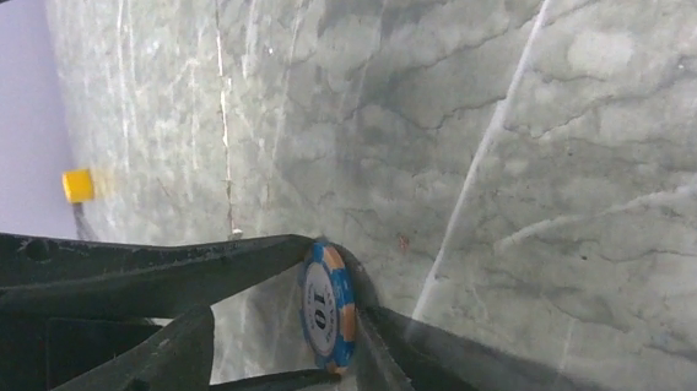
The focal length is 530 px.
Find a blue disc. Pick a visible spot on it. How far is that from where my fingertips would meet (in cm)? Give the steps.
Where the fingertips would meet: at (283, 317), depth ≈ 14.9 cm
Blue disc: at (328, 307), depth ≈ 16.0 cm
Ahead = object depth - fingertip depth = 16.0 - 14.9 = 1.1 cm
Right of the fingertips ≈ 1.3 cm
Down from the fingertips ≈ -0.2 cm
Distance = sqrt(ahead^2 + right^2 + down^2) = sqrt(1.1^2 + 1.3^2 + (-0.2)^2) = 1.7 cm
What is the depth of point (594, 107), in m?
0.083
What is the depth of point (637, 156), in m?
0.079
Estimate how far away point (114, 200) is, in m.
0.466
